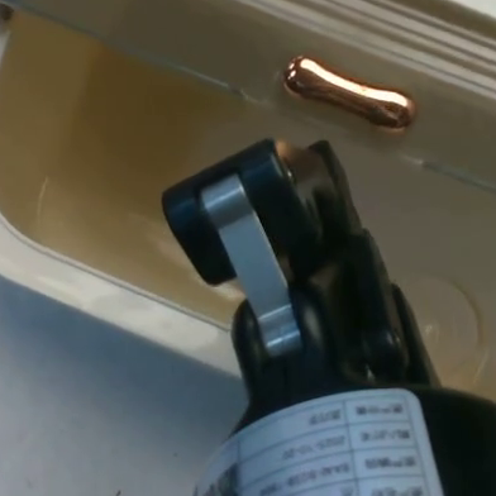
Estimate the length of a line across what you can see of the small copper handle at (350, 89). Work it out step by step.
Real size ≈ 1.1 cm
Opposite edges: (343, 109), (354, 79)
Size in pixels = sqrt((354 - 343)^2 + (109 - 79)^2) = 32 px
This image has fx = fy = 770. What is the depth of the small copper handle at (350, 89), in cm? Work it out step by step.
Distance from the camera = focal length * real size / size in pixels = 770 * 1.1 / 32 = 26.5 cm
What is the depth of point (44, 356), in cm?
47.2
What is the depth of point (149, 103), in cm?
49.3
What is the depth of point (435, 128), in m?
0.276
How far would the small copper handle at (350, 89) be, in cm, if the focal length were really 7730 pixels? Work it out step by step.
Distance from the camera = focal length * real size / size in pixels = 7730 * 1.1 / 32 = 265.7 cm
